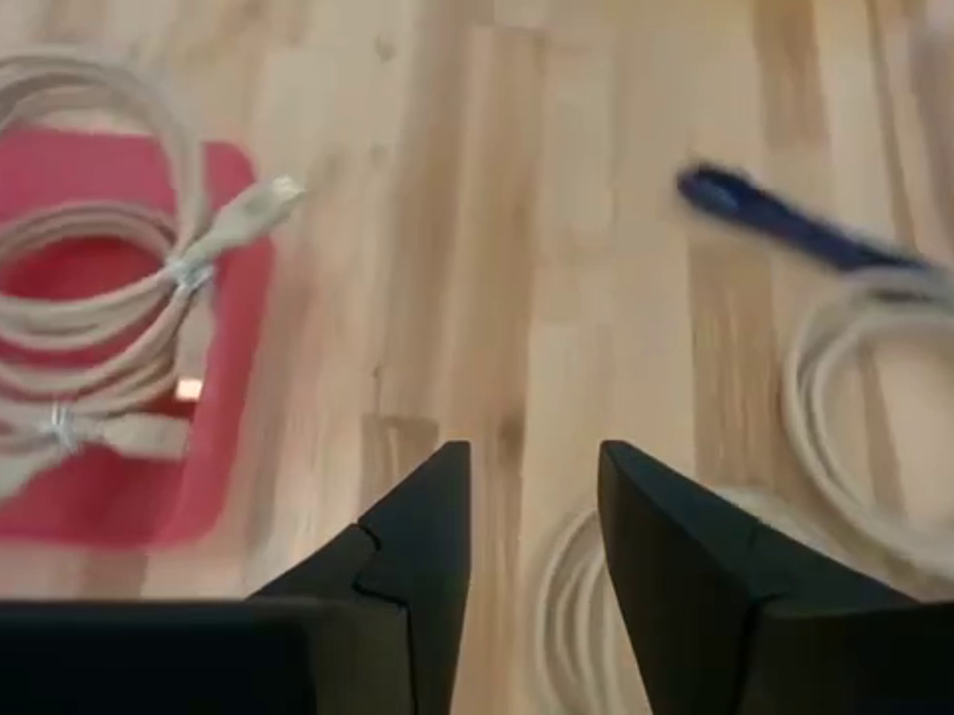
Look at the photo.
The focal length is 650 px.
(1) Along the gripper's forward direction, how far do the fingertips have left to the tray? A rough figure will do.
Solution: 199 mm.
